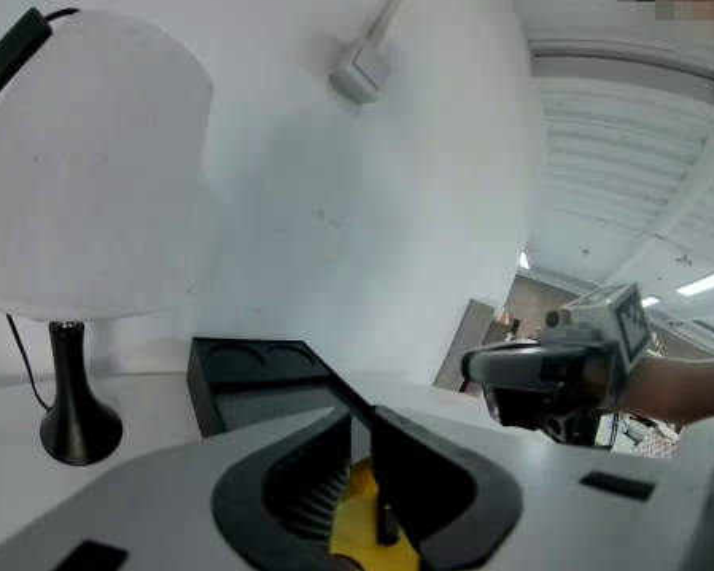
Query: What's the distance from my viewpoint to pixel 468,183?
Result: Looks like 0.758 metres.
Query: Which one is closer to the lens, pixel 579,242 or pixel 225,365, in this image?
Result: It looks like pixel 225,365 is nearer.
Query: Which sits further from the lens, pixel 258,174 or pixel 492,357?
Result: That would be pixel 258,174.
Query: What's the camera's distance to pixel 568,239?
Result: 3.017 metres from the camera.
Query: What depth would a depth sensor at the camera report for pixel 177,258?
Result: Its depth is about 0.150 metres.
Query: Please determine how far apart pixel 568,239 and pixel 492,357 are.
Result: About 4.375 metres apart.
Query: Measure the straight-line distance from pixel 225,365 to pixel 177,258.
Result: It comes to 0.198 metres.
